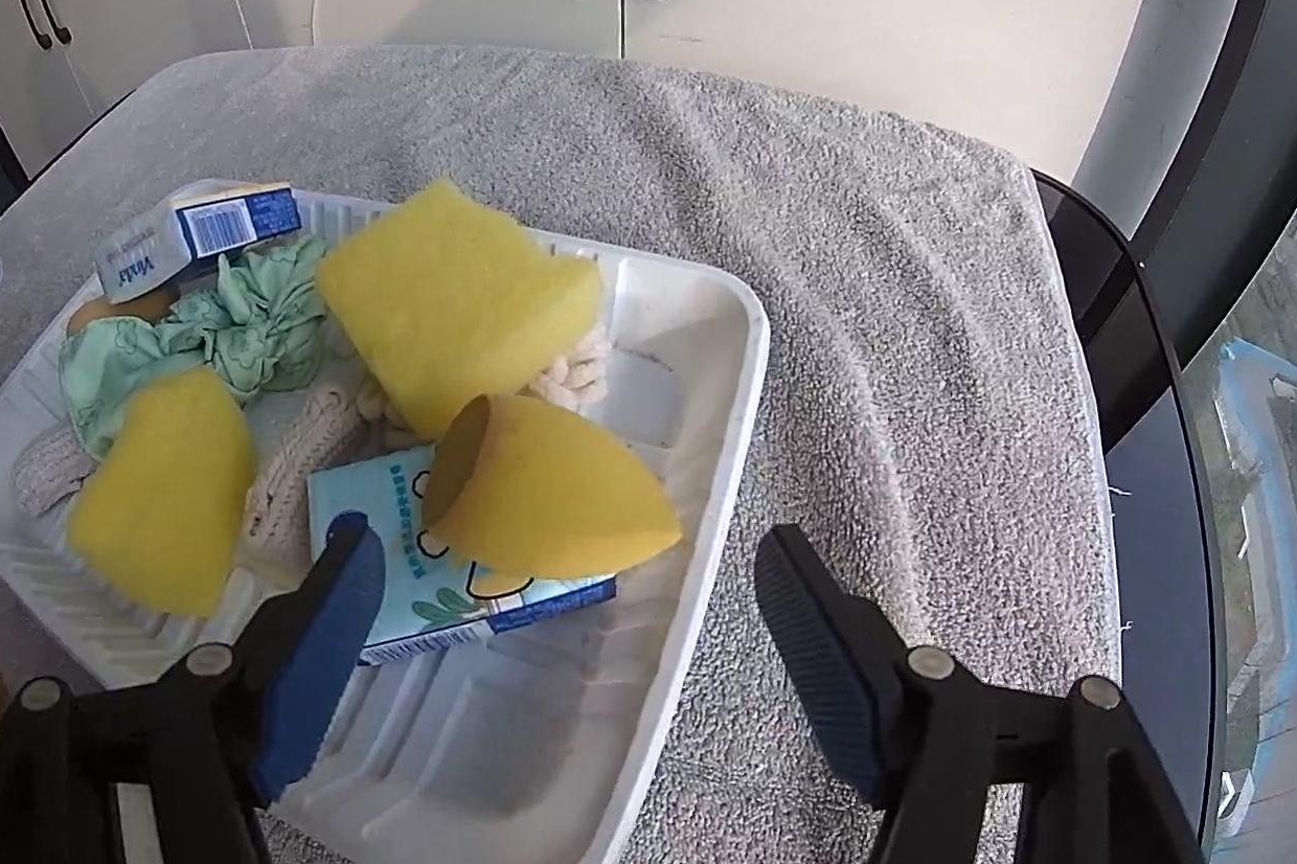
The true width of the cone-shaped yellow sponge is four centimetres.
Between the light-blue tissue pack and the cone-shaped yellow sponge, the greater distance from the camera belongs to the light-blue tissue pack.
The vector from the cone-shaped yellow sponge @ (553, 491) to the light-blue tissue pack @ (439, 564) has a length of four centimetres.
